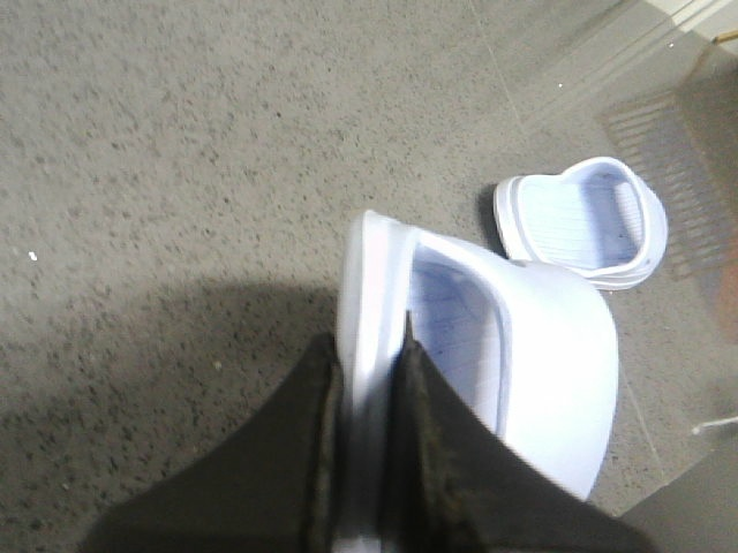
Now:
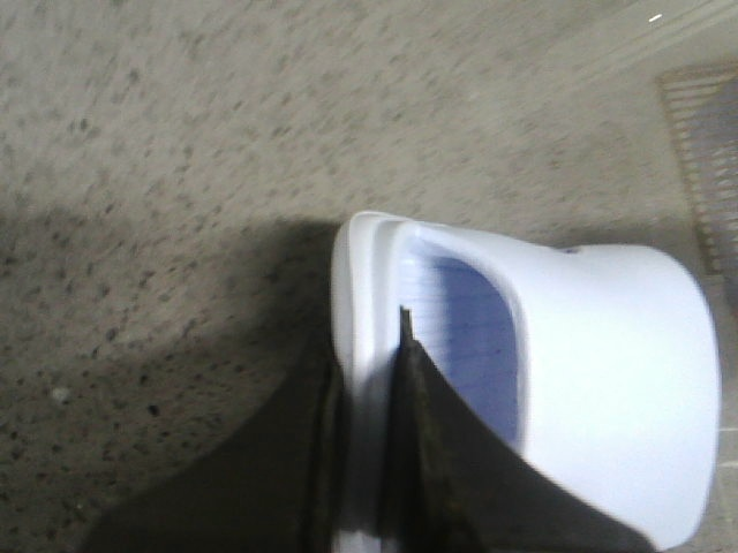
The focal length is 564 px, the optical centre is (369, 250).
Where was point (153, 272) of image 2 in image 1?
[252, 301]
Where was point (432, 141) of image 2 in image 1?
[396, 208]
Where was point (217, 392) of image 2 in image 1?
[293, 362]
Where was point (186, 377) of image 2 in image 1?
[276, 354]
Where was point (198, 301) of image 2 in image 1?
[276, 315]
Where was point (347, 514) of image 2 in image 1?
moved
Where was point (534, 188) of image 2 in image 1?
[470, 228]
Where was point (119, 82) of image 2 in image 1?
[219, 205]
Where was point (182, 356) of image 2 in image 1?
[273, 344]
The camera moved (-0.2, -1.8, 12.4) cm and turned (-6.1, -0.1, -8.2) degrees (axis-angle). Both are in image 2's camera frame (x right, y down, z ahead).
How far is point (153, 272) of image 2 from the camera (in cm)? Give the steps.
In image 1: (252, 301)
Lens distortion: small
Without the rotation = (252, 301) rotated by (6.1, 0.1, 8.2) degrees = (252, 224)
Disparity in x = 252 − 153 = 99 px
Pixels from centre = 252 − 369 = -117 px
Depth = (focal length × move right − pixels from centre × move ahead) / disparity = (564 × (-0.2) − (-117) × 12.4) / 99 = (-112.8 − (-1450.8)) / 99 = 1338 / 99 = 13.5 cm
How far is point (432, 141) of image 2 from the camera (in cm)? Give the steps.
In image 1: (396, 208)
Lens distortion: small
Without the rotation = (396, 208) rotated by (6.1, 0.1, 8.2) degrees = (407, 152)
Disparity in x = 407 − 432 = -25 px
Pixels from centre = 407 − 369 = 38 px
Depth = (focal length × move right − pixels from centre × move ahead) / disparity = (564 × (-0.2) − 38 × 12.4) / (-25) = (-112.8 − 471.2) / (-25) = -584 / (-25) = 23.4 cm
